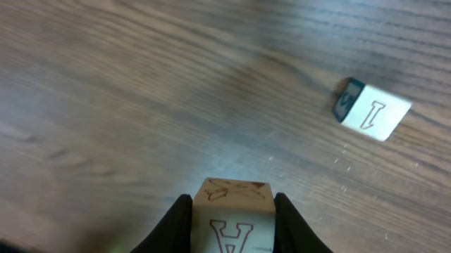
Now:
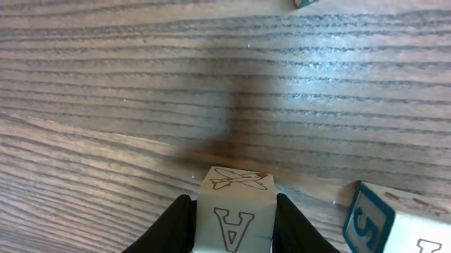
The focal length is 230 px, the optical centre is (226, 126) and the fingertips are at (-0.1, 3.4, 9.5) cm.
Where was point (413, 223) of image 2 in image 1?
[373, 91]
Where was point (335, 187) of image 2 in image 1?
[335, 79]
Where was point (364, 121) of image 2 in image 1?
[366, 36]
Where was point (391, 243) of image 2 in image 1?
[357, 104]
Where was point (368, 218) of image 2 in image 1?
[350, 94]
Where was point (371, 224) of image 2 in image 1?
[350, 97]
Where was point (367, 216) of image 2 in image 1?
[350, 94]
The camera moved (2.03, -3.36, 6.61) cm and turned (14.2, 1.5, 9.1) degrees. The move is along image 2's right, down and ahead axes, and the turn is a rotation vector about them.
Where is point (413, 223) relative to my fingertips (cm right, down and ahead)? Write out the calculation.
In image 1: (373, 91)
Lens distortion: small
Corrected for the turn = (373, 91) rotated by (-14.2, -1.5, -9.1) degrees = (359, 127)
Disparity in y = 127 - 223 = -96 px
Pixels from centre = 127 - 126 = 1 px
Depth = (focal length * move down - pixels from centre * move ahead) / disparity = (230 * (-3.36) - 1 * 6.61) / (-96) = (-772.8 - 6.61) / (-96) = -779.41 / (-96) = 8.1 cm
Right of the camera = (x - centre x) * depth / focal length = (413 - 226) * 8.1 / 230 = 6.6 cm
Down from the camera = (y - centre y) * depth / focal length = (223 - 126) * 8.1 / 230 = 3.4 cm
From the fingertips = (right, down, depth) - fingertips = (6.6, 3.4, 8.1) - (-0.1, 3.4, 9.5) = (6.7, 0.0, -1.4) cm
Would the fingertips close on that exact spot? no
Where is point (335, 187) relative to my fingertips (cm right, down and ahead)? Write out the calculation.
In image 1: (335, 79)
Lens distortion: small
Corrected for the turn = (335, 79) rotated by (-14.2, -1.5, -9.1) degrees = (321, 121)
Disparity in y = 121 - 187 = -66 px
Pixels from centre = 121 - 126 = -5 px
Depth = (focal length * move down - pixels from centre * move ahead) / disparity = (230 * (-3.36) - (-5) * 6.61) / (-66) = (-772.8 - (-33.05)) / (-66) = -739.75 / (-66) = 11.2 cm
Right of the camera = (x - centre x) * depth / focal length = (335 - 226) * 11.2 / 230 = 5.3 cm
Down from the camera = (y - centre y) * depth / focal length = (187 - 126) * 11.2 / 230 = 3.0 cm
From the fingertips = (right, down, depth) - fingertips = (5.3, 3.0, 11.2) - (-0.1, 3.4, 9.5) = (5.4, -0.4, 1.7) cm
Would the fingertips close on that exact spot? no
